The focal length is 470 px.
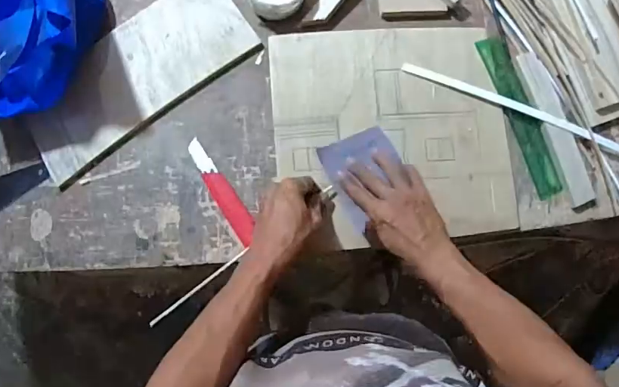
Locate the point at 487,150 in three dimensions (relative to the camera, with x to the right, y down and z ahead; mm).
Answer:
(253, -61, 630)

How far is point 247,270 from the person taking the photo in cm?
48.0

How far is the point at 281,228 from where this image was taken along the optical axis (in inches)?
20.36

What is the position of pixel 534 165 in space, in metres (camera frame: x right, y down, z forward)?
(0.334, -0.040, 0.634)

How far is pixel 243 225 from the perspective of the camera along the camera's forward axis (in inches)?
24.05

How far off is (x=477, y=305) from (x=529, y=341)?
0.074 metres

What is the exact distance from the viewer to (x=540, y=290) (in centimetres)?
141.2

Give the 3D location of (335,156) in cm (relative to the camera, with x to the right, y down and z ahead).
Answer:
(3.4, -4.9, 61.8)

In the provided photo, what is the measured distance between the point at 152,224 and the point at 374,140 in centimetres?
32.9

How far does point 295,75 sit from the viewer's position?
0.640 meters

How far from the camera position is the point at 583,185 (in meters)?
0.619

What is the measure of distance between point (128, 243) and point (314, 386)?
0.369 m

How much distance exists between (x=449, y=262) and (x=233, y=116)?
0.351 metres

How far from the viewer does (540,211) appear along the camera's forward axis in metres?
0.634

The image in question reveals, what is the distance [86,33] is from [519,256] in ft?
4.538

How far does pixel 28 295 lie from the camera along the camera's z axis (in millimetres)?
1369

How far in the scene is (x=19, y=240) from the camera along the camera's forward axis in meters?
0.614
